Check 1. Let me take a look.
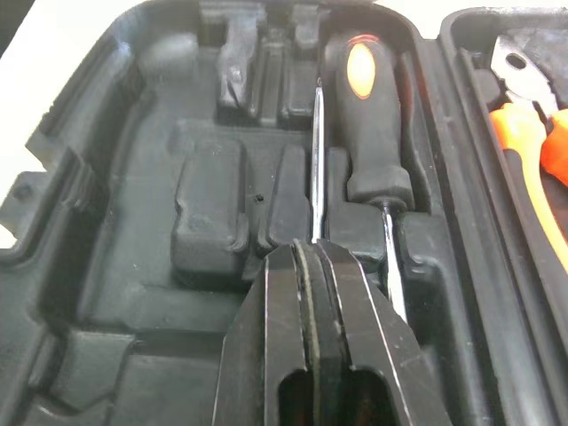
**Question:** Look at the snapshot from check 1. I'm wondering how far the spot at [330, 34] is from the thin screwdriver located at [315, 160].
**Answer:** ~8.6 cm

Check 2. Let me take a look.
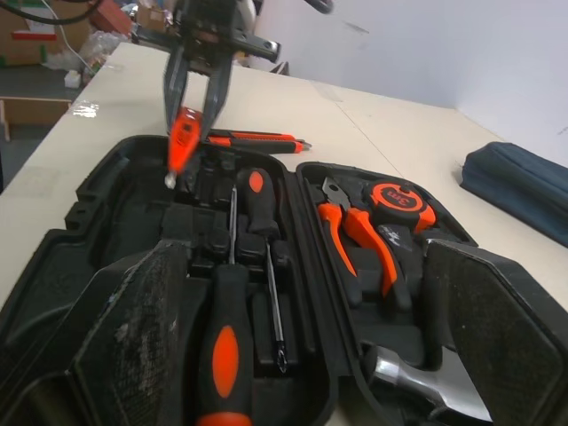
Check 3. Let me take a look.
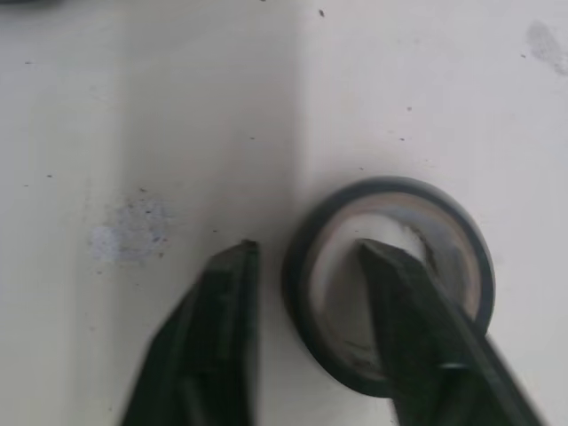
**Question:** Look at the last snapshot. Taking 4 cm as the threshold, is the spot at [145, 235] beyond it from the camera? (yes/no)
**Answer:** yes

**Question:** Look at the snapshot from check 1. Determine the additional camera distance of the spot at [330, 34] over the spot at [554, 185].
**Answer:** ~3.4 cm

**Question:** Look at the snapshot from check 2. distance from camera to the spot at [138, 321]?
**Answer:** ~6.5 cm

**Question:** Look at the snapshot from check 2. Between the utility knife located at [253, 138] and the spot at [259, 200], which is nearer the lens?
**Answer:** the spot at [259, 200]

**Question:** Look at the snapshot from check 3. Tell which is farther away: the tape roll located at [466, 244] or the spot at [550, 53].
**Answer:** the spot at [550, 53]

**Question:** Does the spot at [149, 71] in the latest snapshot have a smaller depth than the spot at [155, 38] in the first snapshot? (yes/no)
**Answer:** yes

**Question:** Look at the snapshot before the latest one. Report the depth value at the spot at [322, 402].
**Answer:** ~14.7 cm

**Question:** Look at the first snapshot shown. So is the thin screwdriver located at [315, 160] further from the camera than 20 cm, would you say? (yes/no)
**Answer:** no

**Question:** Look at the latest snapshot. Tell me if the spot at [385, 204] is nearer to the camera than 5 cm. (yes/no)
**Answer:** no

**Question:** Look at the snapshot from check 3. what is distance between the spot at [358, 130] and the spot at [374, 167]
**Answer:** ~1.2 cm

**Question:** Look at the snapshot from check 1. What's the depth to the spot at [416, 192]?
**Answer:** ~12.1 cm

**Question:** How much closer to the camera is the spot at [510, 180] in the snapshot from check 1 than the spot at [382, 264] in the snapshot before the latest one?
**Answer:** 12.9 cm

